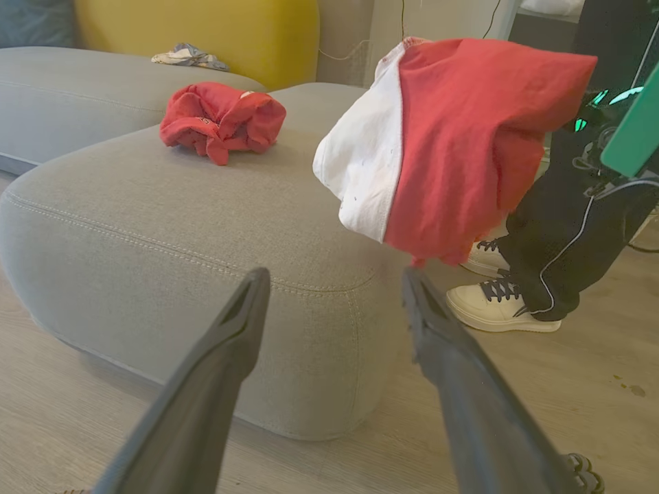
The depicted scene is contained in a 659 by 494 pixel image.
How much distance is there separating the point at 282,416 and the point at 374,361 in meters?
0.132

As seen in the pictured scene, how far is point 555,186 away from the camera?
1.995 feet

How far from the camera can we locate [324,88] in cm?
107.0

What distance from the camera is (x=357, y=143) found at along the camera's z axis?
9.69 inches

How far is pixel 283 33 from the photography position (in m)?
1.125

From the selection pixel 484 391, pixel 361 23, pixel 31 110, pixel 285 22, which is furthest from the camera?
pixel 361 23

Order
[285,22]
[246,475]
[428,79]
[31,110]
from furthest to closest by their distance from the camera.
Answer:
[285,22] → [31,110] → [246,475] → [428,79]

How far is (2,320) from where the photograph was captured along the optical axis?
2.236 ft

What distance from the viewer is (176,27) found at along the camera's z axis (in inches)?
47.60

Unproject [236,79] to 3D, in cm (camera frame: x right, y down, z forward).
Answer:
(-29.8, -53.5, 106.9)

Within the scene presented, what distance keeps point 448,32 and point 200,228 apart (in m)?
1.461

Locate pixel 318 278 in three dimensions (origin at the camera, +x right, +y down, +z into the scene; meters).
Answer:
(-0.011, 0.032, 0.352)

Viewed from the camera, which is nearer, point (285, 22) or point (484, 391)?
point (484, 391)

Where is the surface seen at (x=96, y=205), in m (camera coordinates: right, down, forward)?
(-0.277, -0.050, 0.407)

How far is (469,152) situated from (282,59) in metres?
1.181

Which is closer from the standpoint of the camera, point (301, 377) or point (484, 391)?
point (484, 391)

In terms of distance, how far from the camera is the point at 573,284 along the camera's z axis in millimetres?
674

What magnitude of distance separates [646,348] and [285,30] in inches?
55.42

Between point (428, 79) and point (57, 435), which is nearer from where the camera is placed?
point (428, 79)

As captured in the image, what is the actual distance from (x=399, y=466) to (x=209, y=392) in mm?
571

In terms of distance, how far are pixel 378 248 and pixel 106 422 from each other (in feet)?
1.697

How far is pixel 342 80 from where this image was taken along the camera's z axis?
4.490 feet

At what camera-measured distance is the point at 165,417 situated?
0.205 feet
